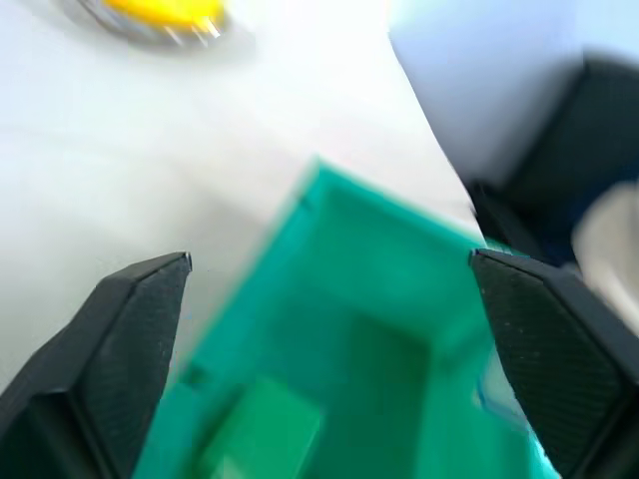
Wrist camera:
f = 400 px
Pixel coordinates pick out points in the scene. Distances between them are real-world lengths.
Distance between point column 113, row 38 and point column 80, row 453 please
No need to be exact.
40 cm.
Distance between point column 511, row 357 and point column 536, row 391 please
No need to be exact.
1 cm.
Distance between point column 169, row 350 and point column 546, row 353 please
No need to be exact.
8 cm.
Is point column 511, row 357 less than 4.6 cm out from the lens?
Nope.
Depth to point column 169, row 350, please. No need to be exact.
9 cm.
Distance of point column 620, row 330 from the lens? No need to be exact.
6 cm.
